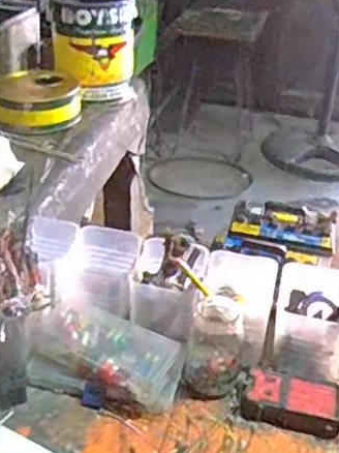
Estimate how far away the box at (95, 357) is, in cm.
73.3
